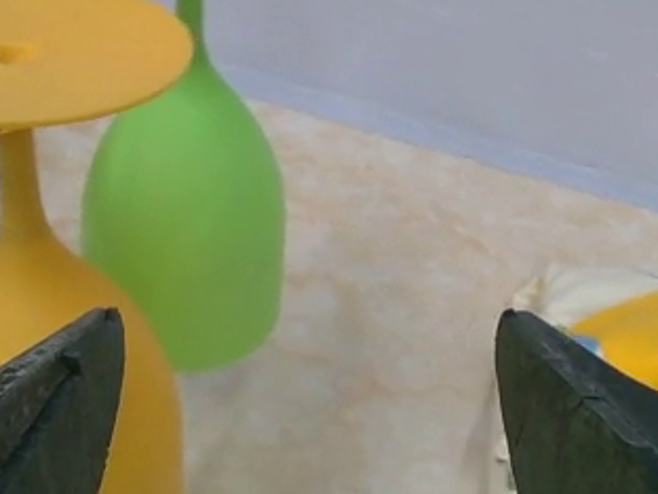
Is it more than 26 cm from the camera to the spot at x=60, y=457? no
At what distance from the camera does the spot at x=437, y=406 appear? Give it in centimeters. 42.4 cm
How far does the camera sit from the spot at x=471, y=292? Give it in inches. 19.0 in
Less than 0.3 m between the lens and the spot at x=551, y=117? no
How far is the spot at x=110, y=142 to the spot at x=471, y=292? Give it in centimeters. 26.2 cm
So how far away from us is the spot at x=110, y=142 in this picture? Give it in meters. 0.285 m
